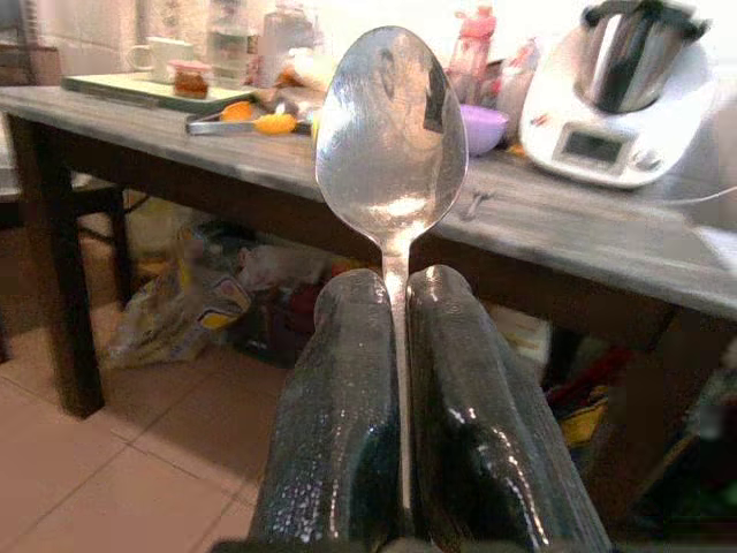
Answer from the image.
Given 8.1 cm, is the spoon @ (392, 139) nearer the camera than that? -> No
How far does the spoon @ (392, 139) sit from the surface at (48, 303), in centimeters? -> 104.2
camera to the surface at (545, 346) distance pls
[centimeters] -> 107.7
